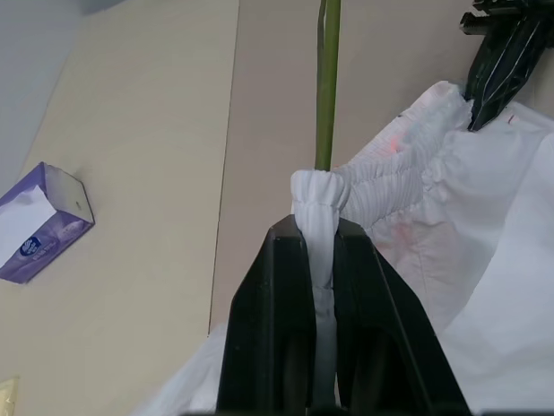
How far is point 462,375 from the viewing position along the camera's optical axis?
19.6cm

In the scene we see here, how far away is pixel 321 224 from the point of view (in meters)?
0.082

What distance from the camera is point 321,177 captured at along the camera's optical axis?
8.6 centimetres

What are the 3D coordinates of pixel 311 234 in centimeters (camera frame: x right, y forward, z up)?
(0.8, 8.1, -0.6)

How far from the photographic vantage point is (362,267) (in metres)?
0.069

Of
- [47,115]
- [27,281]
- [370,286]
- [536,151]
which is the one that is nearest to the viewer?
[370,286]

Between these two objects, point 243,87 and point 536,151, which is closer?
point 536,151

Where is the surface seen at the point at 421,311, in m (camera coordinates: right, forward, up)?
(0.027, 0.064, -0.019)

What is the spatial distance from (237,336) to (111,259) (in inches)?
14.79

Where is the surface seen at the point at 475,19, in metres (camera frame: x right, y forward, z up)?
(0.145, 0.254, 0.138)

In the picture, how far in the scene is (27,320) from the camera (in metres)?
0.399

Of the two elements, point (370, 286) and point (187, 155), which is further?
point (187, 155)

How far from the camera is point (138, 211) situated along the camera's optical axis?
1.338 ft

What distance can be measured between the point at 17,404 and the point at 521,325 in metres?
0.447

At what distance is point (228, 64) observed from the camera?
0.466 m

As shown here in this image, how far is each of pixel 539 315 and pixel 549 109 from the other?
6.15 inches

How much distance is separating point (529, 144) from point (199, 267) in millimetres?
278

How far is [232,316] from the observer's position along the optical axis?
0.064m

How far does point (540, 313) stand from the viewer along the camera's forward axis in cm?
20.4

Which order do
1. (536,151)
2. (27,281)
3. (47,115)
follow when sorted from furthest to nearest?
(47,115) → (27,281) → (536,151)

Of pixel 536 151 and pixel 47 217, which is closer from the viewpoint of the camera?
pixel 536 151

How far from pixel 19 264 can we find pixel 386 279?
0.464m

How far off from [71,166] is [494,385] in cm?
55.4
